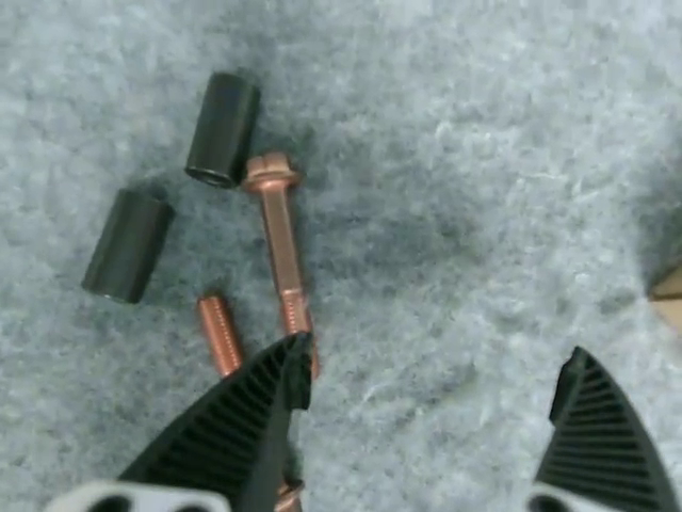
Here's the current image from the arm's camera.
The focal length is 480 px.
(1) Depth reading at the sleeve? Reply in plain English.
Solution: Measured from the camera, the sleeve is 15.6 cm away.
(2) From this photo, how wide is the sleeve? Reply in plain English.
Solution: The sleeve is approximately 1.8 cm in width.
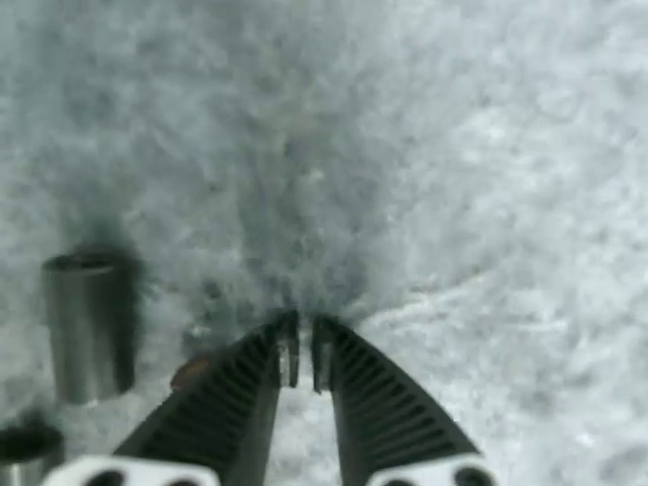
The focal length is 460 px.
(3) Depth reading at the sleeve? Reply in plain English.
Solution: Measured from the camera, the sleeve is 10.9 cm away.
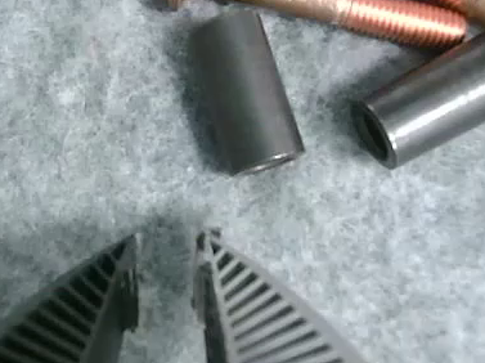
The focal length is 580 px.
(4) Depth reading at the dark sleeve? Reply in plain English.
Solution: Measured from the camera, the dark sleeve is 12.5 cm away.
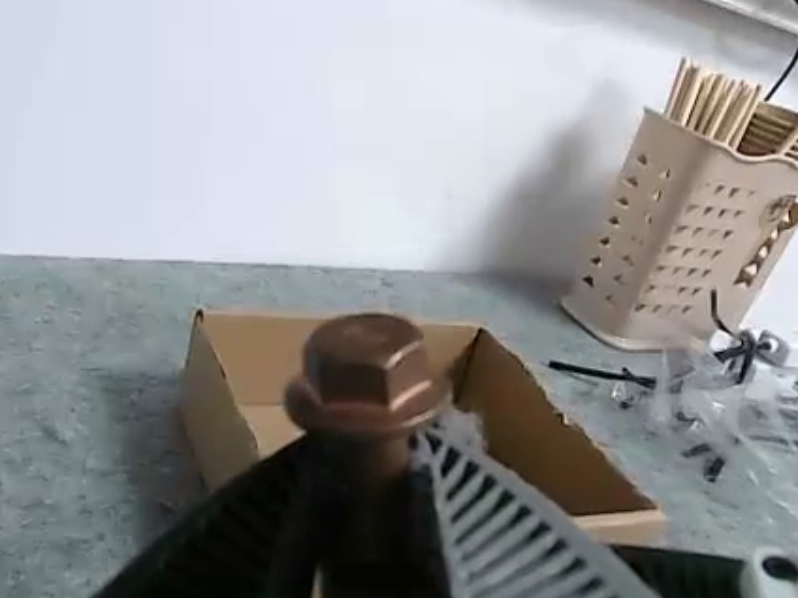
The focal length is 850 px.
(5) Depth reading at the bolt? Reply in plain English.
Solution: Measured from the camera, the bolt is 11.0 cm away.
